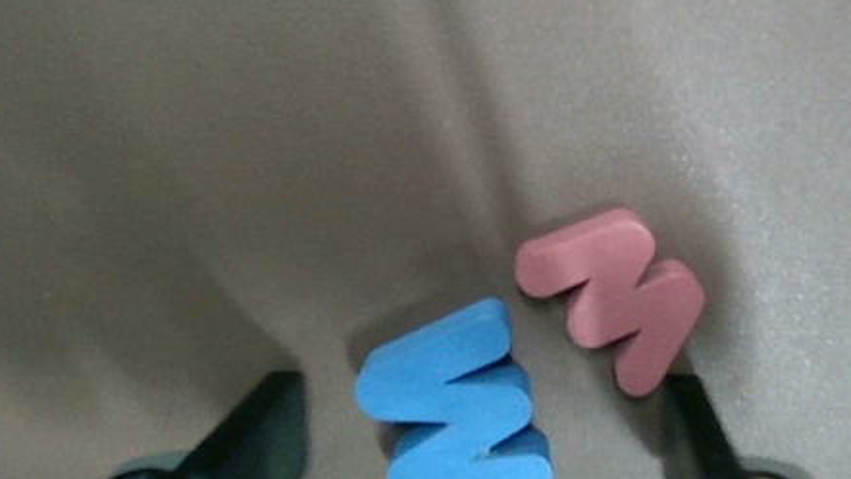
(1) Going sideways from the left border of the picture to the blue letter at pixel (x=459, y=410), would the path cross the red letter at pixel (x=609, y=289)'s horizontal position?
Solution: no
(2) Which way in the image should the blue letter at pixel (x=459, y=410) be dragged so it ends up nearer the red letter at pixel (x=609, y=289), right or left?
Solution: right
(3) After mirroring the image left-to-right, which would appear higher, the blue letter at pixel (x=459, y=410) or the red letter at pixel (x=609, y=289)?
Solution: the red letter
